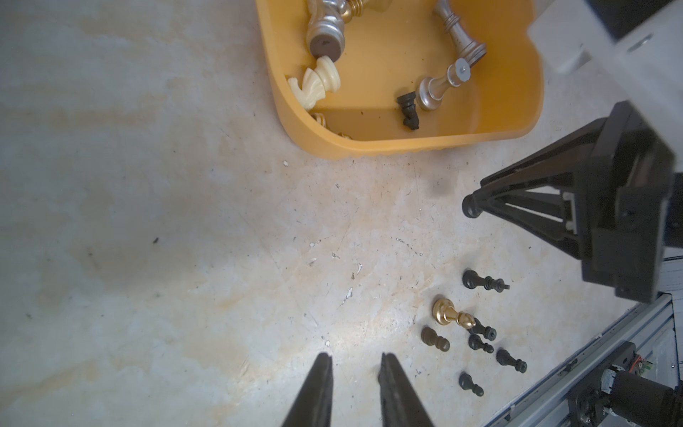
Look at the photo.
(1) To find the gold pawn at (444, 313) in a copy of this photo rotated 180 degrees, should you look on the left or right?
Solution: Left.
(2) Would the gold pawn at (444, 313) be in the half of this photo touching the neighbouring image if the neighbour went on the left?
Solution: No.
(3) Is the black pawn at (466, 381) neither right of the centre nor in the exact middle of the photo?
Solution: No.
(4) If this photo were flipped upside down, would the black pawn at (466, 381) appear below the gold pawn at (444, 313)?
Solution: No.
